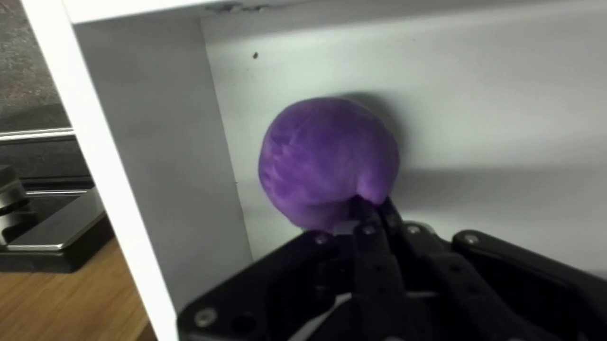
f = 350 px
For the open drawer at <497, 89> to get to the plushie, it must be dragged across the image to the left.
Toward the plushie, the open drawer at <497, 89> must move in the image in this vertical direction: down.
